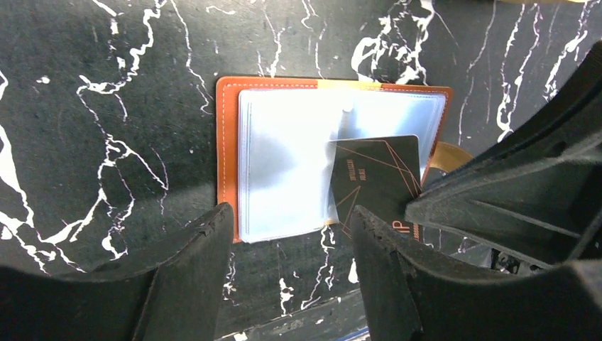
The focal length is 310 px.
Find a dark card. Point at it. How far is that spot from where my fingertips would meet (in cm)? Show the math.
Where the fingertips would meet: at (290, 210), depth ≈ 14.9 cm
Dark card: at (375, 182), depth ≈ 18.3 cm
Forward = object depth − fingertip depth = 18.3 − 14.9 = 3.4 cm
Right of the fingertips ≈ 5.0 cm
Down from the fingertips ≈ -1.2 cm
Total distance = √(forward² + right² + down²) = √(3.4² + 5.0² + (-1.2)²) = 6.2 cm
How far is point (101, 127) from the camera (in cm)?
15.0
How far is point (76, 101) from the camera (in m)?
0.141
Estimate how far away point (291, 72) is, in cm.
17.2
